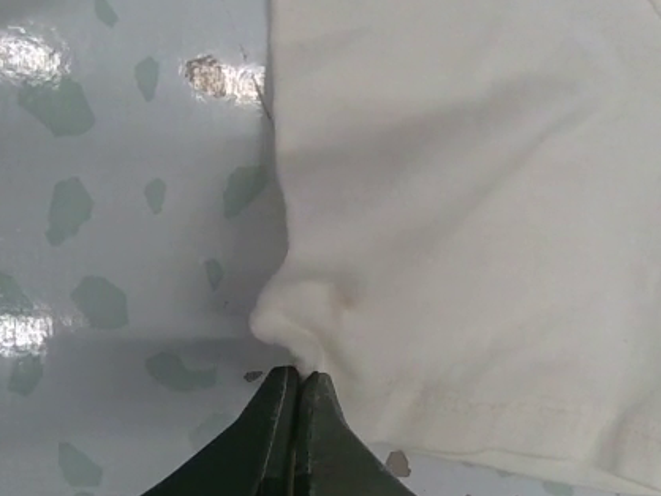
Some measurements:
> Give me the depth of the surface at (324, 176).
17 centimetres
> The surface at (411, 212) — depth?
17 centimetres
> Depth to the surface at (644, 485), please.
21 centimetres
> Am I right that the surface at (301, 215) is closer to the camera than the surface at (582, 403), or not? Answer yes or no.
yes
> depth of the surface at (78, 365)
16 centimetres
> Report the depth value at the surface at (97, 460).
16 centimetres
> Not the pixel distance, the real one: how far is the surface at (411, 212) from the surface at (324, 176)?
3 centimetres
